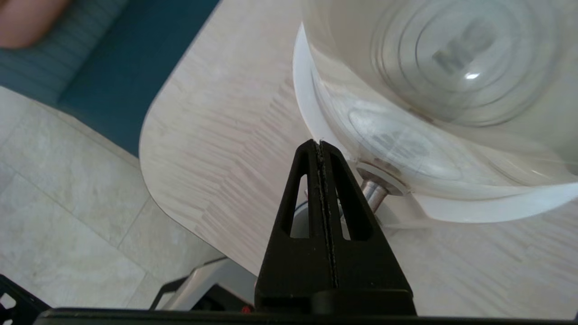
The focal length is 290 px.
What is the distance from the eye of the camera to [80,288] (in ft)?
4.21

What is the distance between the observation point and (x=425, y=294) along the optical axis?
0.36m

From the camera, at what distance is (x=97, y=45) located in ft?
3.06

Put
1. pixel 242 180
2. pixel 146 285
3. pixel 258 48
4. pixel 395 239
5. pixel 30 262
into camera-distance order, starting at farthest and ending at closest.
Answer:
pixel 30 262, pixel 146 285, pixel 258 48, pixel 242 180, pixel 395 239

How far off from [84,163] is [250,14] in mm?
1349

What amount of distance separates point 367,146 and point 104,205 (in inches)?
60.19

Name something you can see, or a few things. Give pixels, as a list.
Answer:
- tap (373, 194)

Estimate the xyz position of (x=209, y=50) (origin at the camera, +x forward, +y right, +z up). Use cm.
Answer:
(49.9, -13.8, 19.4)

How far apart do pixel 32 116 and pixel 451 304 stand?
2046 millimetres

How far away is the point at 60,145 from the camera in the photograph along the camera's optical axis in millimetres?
1481

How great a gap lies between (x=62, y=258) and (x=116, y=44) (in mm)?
1044

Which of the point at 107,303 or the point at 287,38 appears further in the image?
the point at 107,303

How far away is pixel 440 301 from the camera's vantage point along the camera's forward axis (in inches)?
14.08

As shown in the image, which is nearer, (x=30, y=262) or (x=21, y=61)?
(x=21, y=61)

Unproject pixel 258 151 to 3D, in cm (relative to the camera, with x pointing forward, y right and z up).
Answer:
(44.3, -4.7, 1.8)

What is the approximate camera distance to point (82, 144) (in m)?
1.46

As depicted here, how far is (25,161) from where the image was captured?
1.50 m

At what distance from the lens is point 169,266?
48.70 inches
